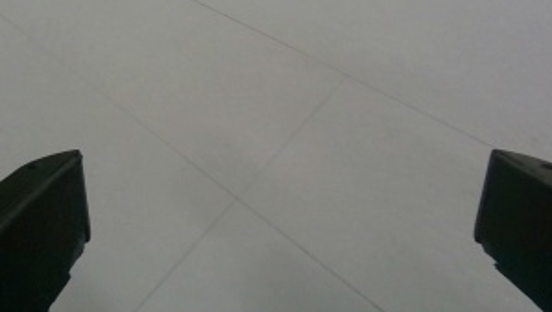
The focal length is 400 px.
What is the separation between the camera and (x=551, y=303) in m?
0.079

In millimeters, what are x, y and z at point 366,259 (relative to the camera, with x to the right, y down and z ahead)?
(38, 44, 177)

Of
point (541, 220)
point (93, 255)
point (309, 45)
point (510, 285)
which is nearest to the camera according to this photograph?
point (541, 220)

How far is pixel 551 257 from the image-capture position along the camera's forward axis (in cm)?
7.9

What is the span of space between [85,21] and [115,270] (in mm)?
186

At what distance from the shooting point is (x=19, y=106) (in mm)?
241

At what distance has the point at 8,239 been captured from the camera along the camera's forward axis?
0.060 metres

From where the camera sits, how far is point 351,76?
0.743ft

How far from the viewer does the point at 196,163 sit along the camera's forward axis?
0.208 m

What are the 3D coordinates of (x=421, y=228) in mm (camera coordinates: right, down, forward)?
(63, 31, 182)

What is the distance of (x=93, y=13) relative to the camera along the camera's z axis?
0.913 feet

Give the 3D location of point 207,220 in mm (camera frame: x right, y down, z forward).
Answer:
(-33, 31, 192)

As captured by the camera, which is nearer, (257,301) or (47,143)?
(257,301)

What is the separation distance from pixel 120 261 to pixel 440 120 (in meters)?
0.171

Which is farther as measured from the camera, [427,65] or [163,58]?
[163,58]

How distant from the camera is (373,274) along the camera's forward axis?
0.174m

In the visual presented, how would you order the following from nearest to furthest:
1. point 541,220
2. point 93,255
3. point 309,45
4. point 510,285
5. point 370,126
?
point 541,220 → point 510,285 → point 93,255 → point 370,126 → point 309,45

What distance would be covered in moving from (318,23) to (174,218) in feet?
0.484

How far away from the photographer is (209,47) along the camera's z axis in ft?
0.816

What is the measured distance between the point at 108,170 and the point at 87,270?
0.174 ft

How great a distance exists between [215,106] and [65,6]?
16.2 centimetres

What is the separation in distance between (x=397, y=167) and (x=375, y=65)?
0.211 ft

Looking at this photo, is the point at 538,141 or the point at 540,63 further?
the point at 540,63
